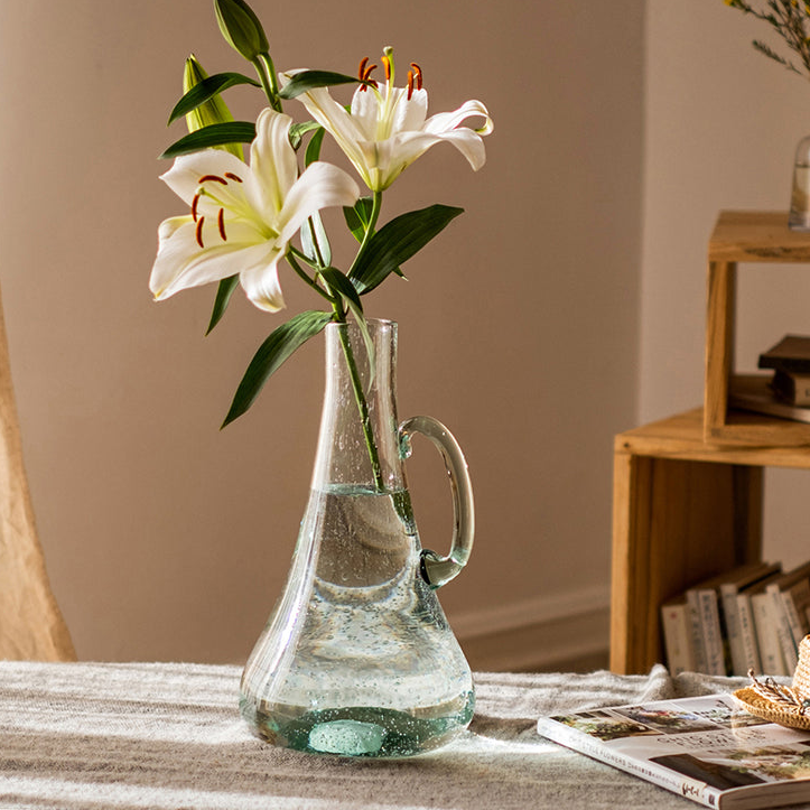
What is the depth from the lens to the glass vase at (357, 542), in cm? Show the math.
Edges: (352, 319), (349, 756)
Actual size parallel to the image plane: about 29.2 cm
Size in the image = sqrt((352 - 349)^2 + (756 - 319)^2) = 437 px
Focal length: about 2700 px
Depth = focal length * actual size / size in the image = 2700 * 29.2 / 437 = 180.4 cm
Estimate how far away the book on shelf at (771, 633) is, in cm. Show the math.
Edges: (766, 590), (781, 674)
Actual size parallel to the image plane: about 9.7 cm
Size in the image = sqrt((781 - 766)^2 + (674 - 590)^2) = 85 px
Depth = focal length * actual size / size in the image = 2700 * 9.7 / 85 = 308.1 cm
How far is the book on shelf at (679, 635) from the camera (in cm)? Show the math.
Edges: (674, 598), (683, 672)
Actual size parallel to the image plane: about 8.2 cm
Size in the image = sqrt((683 - 674)^2 + (672 - 598)^2) = 75 px
Depth = focal length * actual size / size in the image = 2700 * 8.2 / 75 = 295.2 cm
